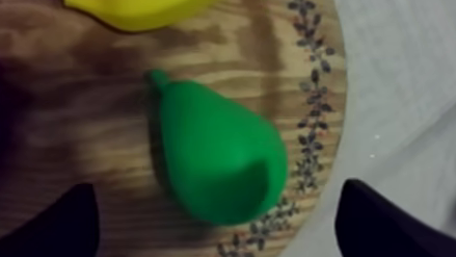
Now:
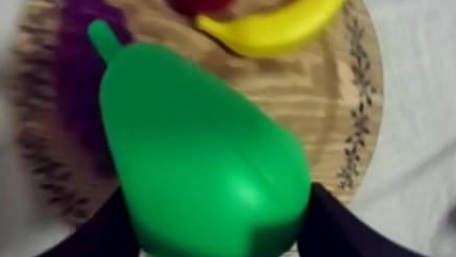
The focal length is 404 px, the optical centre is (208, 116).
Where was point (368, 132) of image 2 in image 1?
[329, 109]
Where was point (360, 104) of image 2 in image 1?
[313, 72]
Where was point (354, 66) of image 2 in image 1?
[298, 22]
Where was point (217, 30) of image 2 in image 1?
[88, 4]
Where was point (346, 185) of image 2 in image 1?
[306, 185]
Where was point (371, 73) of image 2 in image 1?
[323, 28]
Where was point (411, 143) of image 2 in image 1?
[397, 114]
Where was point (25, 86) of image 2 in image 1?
out of view
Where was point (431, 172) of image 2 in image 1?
[429, 148]
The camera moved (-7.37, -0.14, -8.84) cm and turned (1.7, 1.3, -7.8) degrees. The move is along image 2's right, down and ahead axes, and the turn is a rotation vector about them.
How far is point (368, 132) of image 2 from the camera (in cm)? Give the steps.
Match in image 1: (329, 109)
Lens distortion: too large to triangulate
Depth by eye ≈ 36.0 cm
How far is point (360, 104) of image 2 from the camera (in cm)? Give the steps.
Match in image 1: (313, 72)
Lens distortion: too large to triangulate
Depth by eye ≈ 35.8 cm
